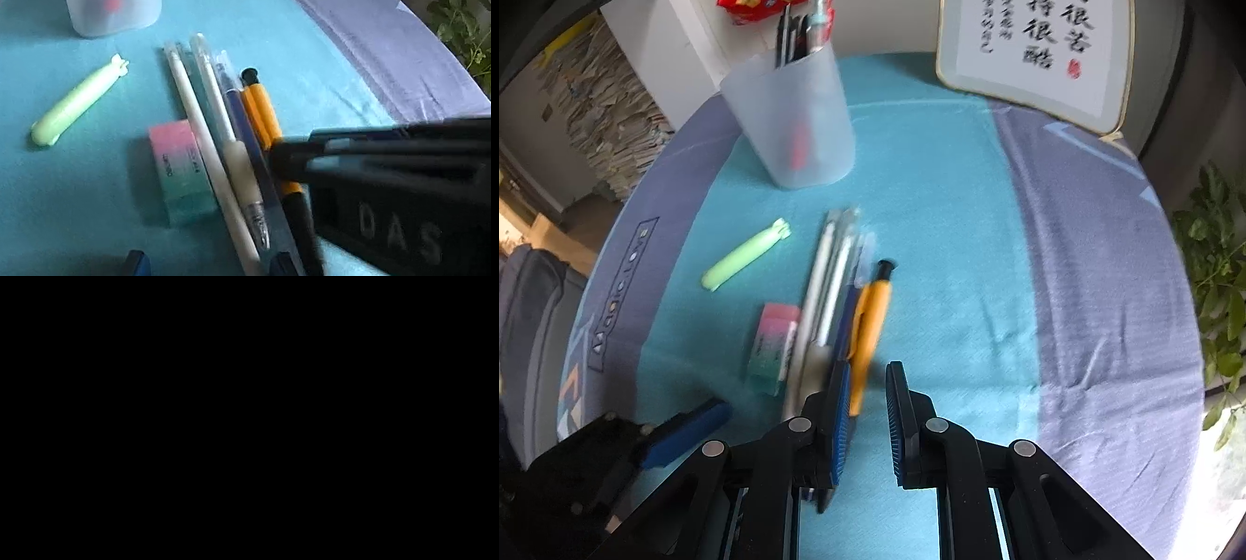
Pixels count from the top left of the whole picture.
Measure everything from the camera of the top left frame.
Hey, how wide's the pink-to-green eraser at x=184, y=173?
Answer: 1.9 cm
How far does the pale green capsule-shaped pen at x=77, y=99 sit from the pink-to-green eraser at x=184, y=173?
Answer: 7.1 cm
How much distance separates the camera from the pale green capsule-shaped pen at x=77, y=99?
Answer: 15.3 cm
